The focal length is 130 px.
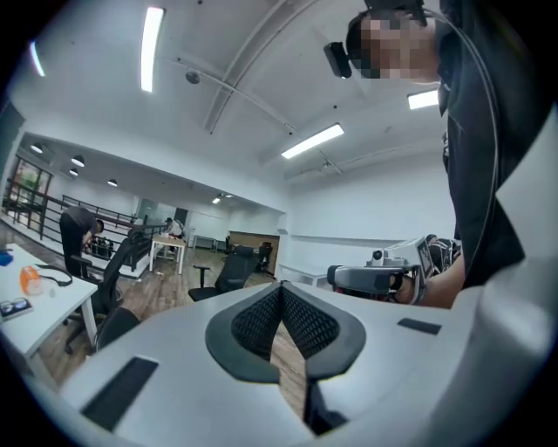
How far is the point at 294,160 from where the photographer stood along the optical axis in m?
3.230

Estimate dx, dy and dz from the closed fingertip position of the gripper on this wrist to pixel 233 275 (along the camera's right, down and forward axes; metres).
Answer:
(-0.648, 0.721, 1.584)

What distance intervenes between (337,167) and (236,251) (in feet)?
9.063

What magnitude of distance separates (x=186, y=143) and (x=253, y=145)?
5.090 feet

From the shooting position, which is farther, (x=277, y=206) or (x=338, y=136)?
(x=277, y=206)

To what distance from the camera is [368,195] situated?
2434mm

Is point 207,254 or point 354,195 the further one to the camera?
point 207,254

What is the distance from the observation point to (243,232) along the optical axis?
589.3 centimetres

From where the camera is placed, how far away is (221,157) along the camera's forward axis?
2.766m

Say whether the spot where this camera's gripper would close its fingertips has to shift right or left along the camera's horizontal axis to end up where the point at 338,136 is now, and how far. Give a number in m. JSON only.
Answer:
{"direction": "right", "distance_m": 1.165}

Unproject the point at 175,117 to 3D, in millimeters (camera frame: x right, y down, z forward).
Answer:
(-2269, -2247, 1986)

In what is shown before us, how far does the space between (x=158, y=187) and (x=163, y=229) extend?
1738mm

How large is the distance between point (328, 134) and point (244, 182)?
2191mm

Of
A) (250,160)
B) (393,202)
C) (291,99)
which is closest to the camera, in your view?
(291,99)

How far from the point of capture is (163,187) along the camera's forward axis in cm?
427.9

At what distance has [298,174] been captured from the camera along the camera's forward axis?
3570 mm

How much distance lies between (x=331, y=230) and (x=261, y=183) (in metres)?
2.171

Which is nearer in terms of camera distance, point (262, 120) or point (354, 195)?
point (262, 120)

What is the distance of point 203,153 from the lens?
2501mm

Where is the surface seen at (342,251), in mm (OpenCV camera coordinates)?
(1396, 693, 2713)

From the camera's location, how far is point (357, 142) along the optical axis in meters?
2.209

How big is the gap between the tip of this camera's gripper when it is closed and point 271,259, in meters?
4.529

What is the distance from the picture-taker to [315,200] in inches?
136.59

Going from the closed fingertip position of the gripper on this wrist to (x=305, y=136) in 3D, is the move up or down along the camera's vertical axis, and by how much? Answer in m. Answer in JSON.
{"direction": "up", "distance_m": 1.762}

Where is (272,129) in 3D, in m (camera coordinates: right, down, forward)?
(-0.141, -1.882, 2.430)

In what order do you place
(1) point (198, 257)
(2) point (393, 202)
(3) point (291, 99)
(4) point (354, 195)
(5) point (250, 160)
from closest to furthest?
(3) point (291, 99), (2) point (393, 202), (4) point (354, 195), (5) point (250, 160), (1) point (198, 257)

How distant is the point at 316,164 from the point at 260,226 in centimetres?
317.0
